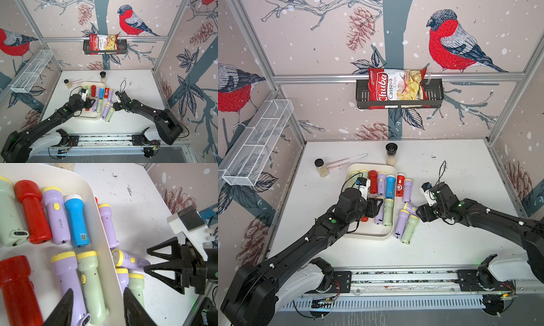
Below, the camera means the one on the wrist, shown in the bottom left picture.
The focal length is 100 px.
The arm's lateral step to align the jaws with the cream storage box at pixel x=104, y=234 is 1.2 centimeters to the right.
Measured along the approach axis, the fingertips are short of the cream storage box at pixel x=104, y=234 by 11.9 centimeters.
